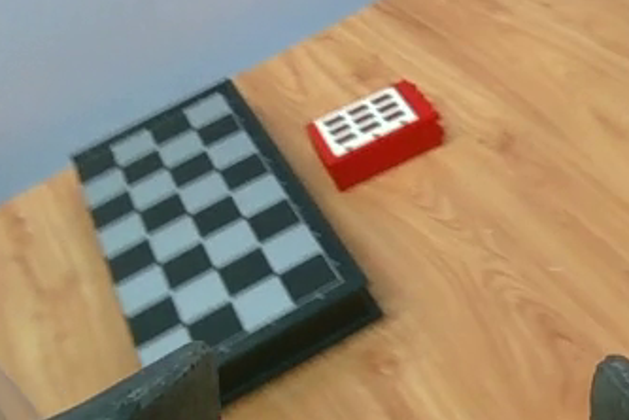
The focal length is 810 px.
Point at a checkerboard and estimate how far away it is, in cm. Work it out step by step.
Location: (240, 280)
Endpoints: (117, 296), (307, 194)
Apparent span = √((307 − 117)² + (296 − 194)²) = 216 px
True span ≈ 15.6 cm
Depth = focal length × true span ÷ apparent span = 810 × 15.6 ÷ 216 = 58.5 cm
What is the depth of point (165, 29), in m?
0.807
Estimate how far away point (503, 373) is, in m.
0.514
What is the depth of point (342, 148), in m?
0.650
